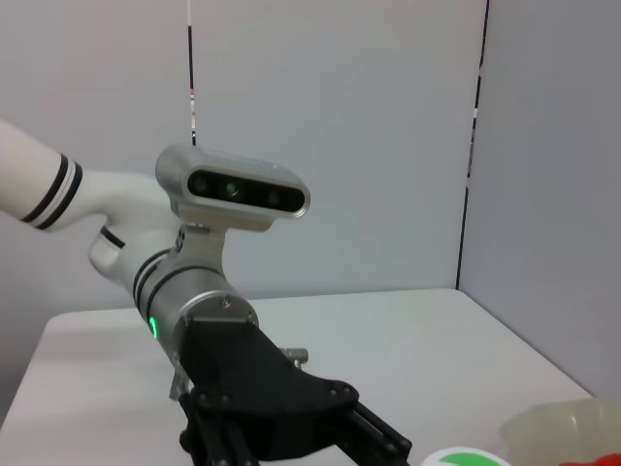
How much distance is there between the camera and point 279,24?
768mm

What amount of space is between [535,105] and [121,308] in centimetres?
61.2

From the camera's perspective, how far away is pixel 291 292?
2.918 feet

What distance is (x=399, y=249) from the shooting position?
0.905 metres

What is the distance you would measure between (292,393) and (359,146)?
0.594 meters

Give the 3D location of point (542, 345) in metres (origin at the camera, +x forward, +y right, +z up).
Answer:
(0.731, 0.279, -0.137)

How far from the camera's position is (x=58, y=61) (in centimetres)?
72.2

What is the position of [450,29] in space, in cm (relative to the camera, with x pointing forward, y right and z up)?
(82.2, 18.5, 28.4)

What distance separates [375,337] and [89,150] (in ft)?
1.444

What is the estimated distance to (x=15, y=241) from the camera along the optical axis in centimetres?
77.0

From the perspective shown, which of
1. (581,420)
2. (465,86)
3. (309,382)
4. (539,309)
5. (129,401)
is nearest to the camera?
(309,382)

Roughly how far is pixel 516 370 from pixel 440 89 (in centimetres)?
39.9

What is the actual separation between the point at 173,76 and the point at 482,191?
0.457m

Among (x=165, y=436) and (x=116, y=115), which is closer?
(x=165, y=436)

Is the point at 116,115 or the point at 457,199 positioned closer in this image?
the point at 116,115

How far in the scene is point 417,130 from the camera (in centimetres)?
85.2

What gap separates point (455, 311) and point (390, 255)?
128mm

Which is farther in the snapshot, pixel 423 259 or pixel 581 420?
pixel 423 259

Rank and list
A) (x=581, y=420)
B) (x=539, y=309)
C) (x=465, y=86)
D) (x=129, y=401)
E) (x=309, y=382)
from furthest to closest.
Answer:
(x=465, y=86), (x=539, y=309), (x=129, y=401), (x=581, y=420), (x=309, y=382)

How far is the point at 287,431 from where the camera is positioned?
27.5cm

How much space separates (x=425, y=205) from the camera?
0.891 metres

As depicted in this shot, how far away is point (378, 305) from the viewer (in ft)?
2.832

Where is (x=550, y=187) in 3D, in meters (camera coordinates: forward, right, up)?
(0.702, 0.277, 0.055)
